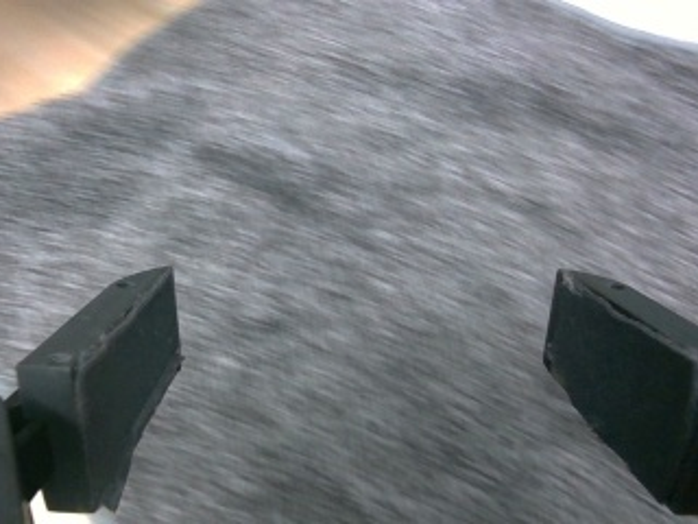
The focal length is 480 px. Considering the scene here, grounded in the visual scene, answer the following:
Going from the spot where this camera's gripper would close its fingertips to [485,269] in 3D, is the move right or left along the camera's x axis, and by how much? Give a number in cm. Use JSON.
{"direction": "right", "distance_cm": 4.0}

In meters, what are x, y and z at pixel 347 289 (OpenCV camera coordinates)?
(-0.001, 0.008, 0.146)

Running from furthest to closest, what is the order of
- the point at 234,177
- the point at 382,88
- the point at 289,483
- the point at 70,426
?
the point at 382,88 > the point at 234,177 > the point at 289,483 > the point at 70,426

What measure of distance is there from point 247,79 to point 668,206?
0.529ft

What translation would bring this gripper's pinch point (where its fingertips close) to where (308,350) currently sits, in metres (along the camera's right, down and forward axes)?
(-0.014, 0.019, 0.024)

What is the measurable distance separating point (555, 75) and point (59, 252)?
197 mm

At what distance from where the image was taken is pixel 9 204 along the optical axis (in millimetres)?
154

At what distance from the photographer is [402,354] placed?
137 mm

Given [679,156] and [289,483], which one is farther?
[679,156]

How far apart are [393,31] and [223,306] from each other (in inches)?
5.56

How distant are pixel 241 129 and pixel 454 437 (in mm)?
127

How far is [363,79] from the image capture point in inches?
7.52

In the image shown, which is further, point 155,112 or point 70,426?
point 155,112

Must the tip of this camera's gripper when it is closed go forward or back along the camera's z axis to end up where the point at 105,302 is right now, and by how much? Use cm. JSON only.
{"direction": "back", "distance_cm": 3.5}

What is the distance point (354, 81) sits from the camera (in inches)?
7.50

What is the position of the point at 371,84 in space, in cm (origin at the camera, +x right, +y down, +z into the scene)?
(0.9, -7.1, 19.0)

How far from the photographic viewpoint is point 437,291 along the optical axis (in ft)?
0.481

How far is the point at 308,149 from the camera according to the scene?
0.566ft

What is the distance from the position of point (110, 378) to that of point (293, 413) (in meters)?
0.070

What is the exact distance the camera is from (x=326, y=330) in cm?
13.9

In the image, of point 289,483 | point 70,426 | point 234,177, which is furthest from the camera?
point 234,177

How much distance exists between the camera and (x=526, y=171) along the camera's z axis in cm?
17.3

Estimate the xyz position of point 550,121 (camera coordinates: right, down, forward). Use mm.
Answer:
(76, -54, 184)

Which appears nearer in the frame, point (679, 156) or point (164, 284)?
point (164, 284)

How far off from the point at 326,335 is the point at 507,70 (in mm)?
135

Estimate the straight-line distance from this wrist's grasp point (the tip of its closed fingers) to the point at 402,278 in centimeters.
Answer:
3.8

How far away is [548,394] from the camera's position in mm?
135
